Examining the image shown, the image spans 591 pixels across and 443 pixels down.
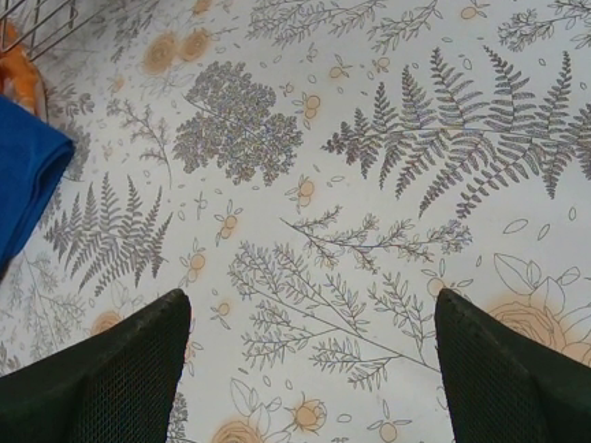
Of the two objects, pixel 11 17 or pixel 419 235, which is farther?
pixel 11 17

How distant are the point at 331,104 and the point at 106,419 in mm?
279

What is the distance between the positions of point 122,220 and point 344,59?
0.696 feet

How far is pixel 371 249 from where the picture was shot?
0.299 meters

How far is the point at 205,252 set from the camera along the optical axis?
1.206 ft

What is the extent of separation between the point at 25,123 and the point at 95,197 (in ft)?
0.314

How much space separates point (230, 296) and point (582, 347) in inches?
8.03

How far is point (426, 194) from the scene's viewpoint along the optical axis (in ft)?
0.950

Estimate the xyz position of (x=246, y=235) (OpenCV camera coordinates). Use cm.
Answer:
(-3.1, 0.9, 35.1)

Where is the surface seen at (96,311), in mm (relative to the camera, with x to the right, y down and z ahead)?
(-152, 69, 414)

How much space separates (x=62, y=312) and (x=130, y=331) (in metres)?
0.365

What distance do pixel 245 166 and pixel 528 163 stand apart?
0.603 ft

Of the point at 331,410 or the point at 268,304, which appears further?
the point at 268,304

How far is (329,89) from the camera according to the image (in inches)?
13.70

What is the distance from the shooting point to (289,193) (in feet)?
1.123

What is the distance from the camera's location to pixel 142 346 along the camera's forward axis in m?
0.110

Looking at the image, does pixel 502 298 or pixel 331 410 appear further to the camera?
pixel 331 410

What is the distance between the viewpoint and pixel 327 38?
36.1 centimetres

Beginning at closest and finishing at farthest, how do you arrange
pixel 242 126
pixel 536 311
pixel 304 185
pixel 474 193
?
pixel 536 311 → pixel 474 193 → pixel 304 185 → pixel 242 126

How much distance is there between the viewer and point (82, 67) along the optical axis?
0.524 m

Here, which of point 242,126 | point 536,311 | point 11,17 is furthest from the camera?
point 11,17

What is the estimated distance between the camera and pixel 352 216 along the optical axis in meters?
0.312

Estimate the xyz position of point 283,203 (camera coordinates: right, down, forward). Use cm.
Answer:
(-0.7, -1.2, 34.2)
